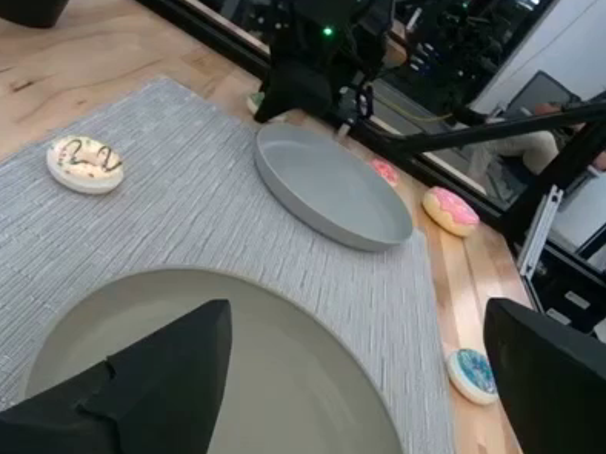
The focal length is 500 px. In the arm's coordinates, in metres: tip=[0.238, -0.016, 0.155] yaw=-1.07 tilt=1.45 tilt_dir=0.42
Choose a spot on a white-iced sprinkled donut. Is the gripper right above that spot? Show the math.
White-iced sprinkled donut: at (83, 160)
Where the gripper would land: below the picture
Error right in the picture ≈ -0.119 m
Error up in the picture ≈ 0.234 m
Picture right, in the arm's axes = (cos(yaw), sin(yaw)) = (cos(-1.07), sin(-1.07)) = (0.480, -0.877)
Picture up, in the arm's axes = (-sin(yaw), cos(yaw)) = (0.877, 0.480)
Move = error right * picture right + error up * picture up = -0.119 * (0.480, -0.877) + 0.234 * (0.877, 0.480) = (0.148, 0.217) m
Target = tip + move = (0.238, -0.016) + (0.148, 0.217) = (0.386, 0.201) m
Length of the move = sqrt(0.148^2 + 0.217^2) = 0.263 m
Lined up (within 0.02 m)? 0.263 >= 0.02, so no
